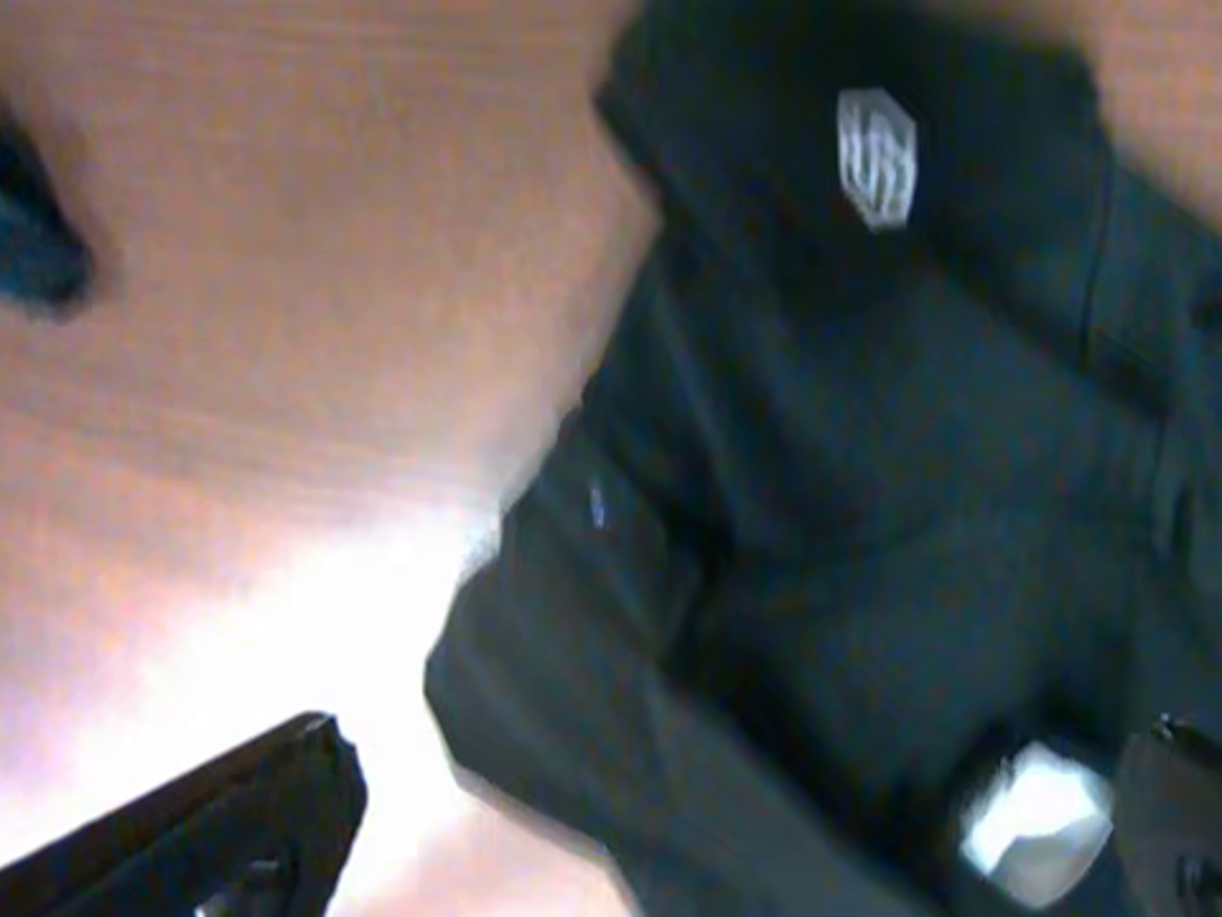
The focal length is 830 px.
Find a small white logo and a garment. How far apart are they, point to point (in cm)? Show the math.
Small white logo: at (877, 126), depth ≈ 20.3 cm
Garment: at (899, 526), depth ≈ 20.1 cm
Difference across the image ≈ 9.8 cm
Depth difference = 20.3 - 20.1 = 0.2 cm
Distance = √(difference across the image² + depth difference²) = √(9.8² + 0.2²) = 9.8 cm
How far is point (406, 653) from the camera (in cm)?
32.4
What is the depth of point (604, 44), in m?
0.259
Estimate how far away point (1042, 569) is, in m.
0.196
